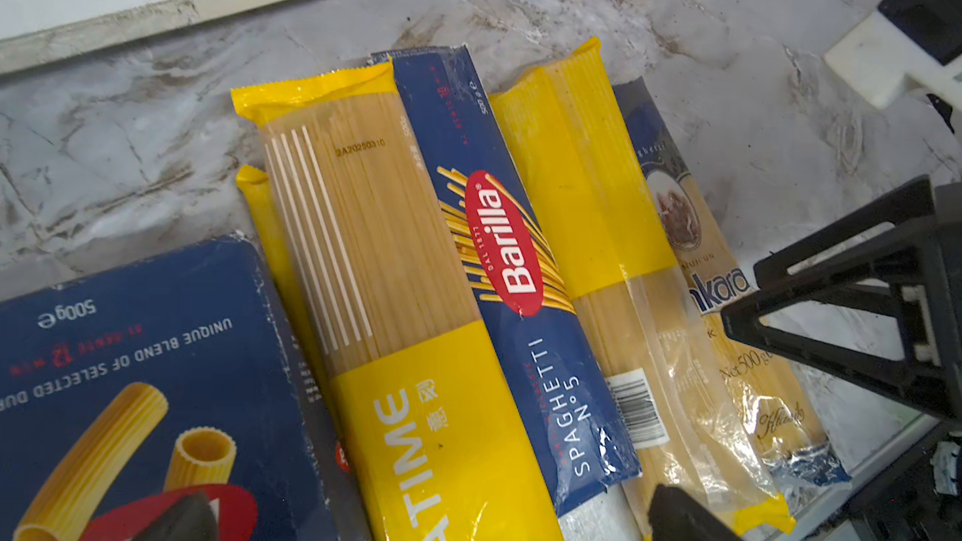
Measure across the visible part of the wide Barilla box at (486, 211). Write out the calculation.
Real size ≈ 26.0 cm
Endpoints: (420, 48), (600, 492)
Size in pixels = √((600 − 420)² + (492 − 48)²) = 479 px
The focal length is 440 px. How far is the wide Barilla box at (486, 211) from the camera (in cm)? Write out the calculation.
Depth = focal length × real size ÷ size in pixels = 440 × 26.0 ÷ 479 = 23.9 cm
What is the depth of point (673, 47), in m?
0.382
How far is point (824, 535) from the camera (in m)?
0.292
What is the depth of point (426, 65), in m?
0.275
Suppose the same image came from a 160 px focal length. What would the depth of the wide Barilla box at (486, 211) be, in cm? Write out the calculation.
Depth = focal length × real size ÷ size in pixels = 160 × 26.0 ÷ 479 = 8.7 cm
